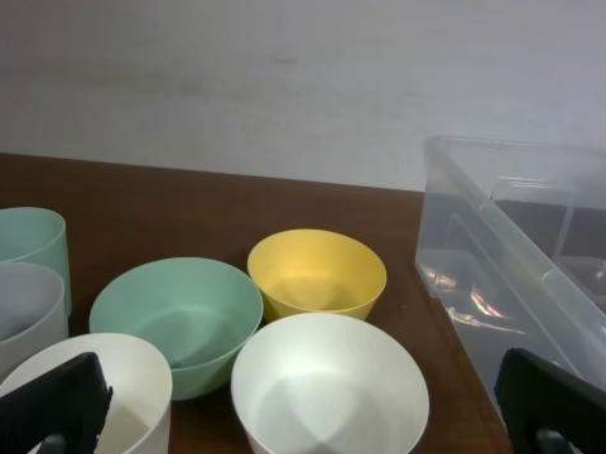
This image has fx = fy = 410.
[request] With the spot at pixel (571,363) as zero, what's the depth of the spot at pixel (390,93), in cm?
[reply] 35.9 cm.
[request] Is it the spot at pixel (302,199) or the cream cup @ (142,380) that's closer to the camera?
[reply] The cream cup @ (142,380).
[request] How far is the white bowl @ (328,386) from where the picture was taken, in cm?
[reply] 29.1 cm.
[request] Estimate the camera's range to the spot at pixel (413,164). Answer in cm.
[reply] 61.0 cm.
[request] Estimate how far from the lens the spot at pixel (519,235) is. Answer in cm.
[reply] 24.7 cm.
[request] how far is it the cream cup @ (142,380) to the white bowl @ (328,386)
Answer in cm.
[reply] 13.3 cm.
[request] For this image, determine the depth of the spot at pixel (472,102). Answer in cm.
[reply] 56.3 cm.
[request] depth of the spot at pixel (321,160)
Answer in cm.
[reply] 61.1 cm.
